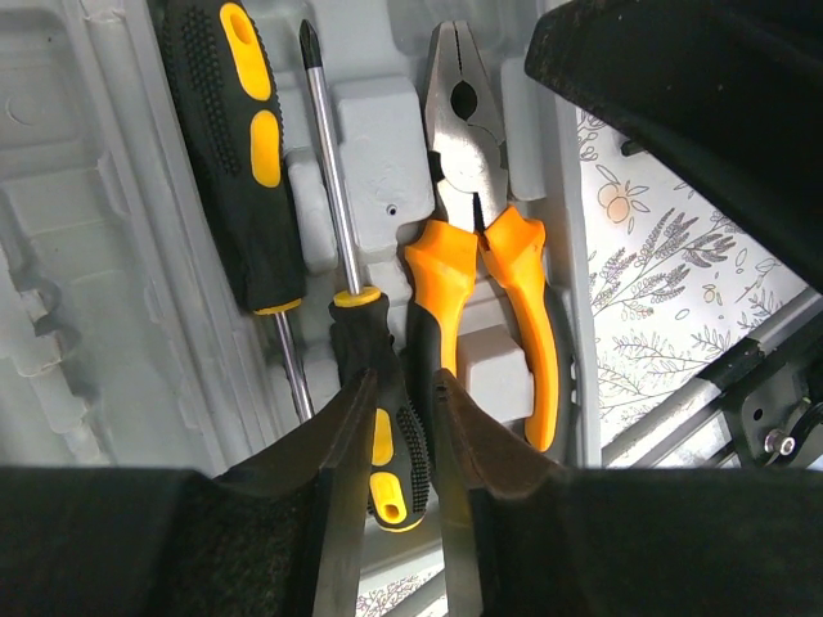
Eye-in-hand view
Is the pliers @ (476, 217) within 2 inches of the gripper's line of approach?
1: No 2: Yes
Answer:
2: Yes
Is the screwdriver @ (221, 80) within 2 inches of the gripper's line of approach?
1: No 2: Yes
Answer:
1: No
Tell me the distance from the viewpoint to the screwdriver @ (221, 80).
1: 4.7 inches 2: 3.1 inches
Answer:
1: 4.7 inches
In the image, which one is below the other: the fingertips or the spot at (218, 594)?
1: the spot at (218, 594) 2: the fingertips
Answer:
1: the spot at (218, 594)
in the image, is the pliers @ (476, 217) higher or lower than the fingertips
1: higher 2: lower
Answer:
1: higher
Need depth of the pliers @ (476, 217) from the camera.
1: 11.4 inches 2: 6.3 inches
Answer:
2: 6.3 inches
